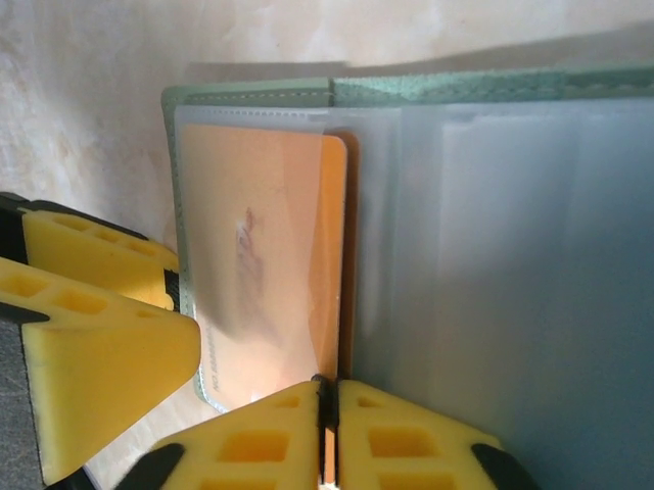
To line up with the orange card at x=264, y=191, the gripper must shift left.
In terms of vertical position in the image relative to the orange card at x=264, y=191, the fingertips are further down.
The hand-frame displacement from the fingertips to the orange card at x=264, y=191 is 0.015 m to the left, 0.044 m up and 0.021 m forward.
